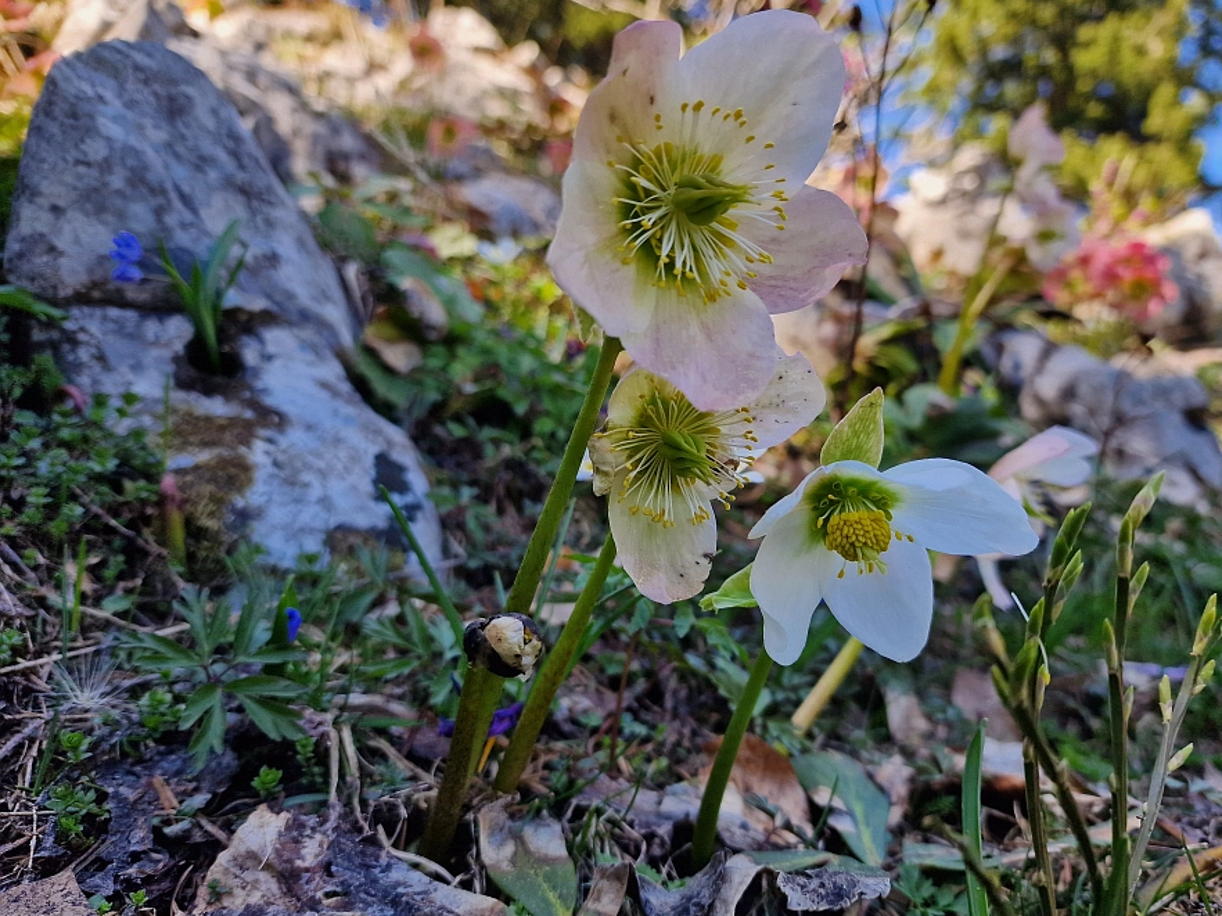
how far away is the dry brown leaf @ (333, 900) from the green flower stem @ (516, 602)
about 6.7 cm
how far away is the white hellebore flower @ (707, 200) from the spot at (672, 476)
about 5.3 cm
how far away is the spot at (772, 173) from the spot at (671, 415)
about 5.1 cm
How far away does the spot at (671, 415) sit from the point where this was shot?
about 19.1 cm
